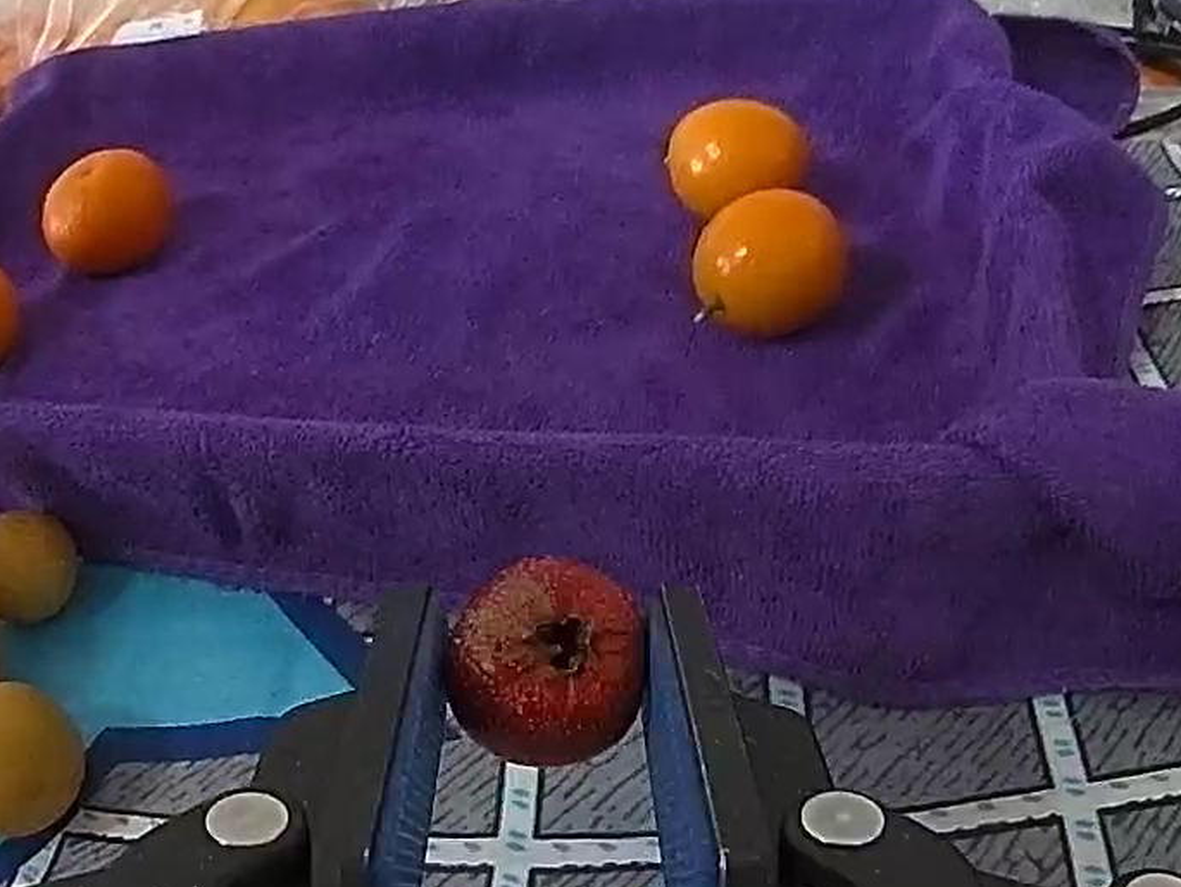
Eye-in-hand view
toward the towel located at 412,344, the camera-relative depth direction for the small dark red fruit located at 545,663: farther
Vertical direction in the photo, the towel located at 412,344 to the small dark red fruit located at 545,663: down.
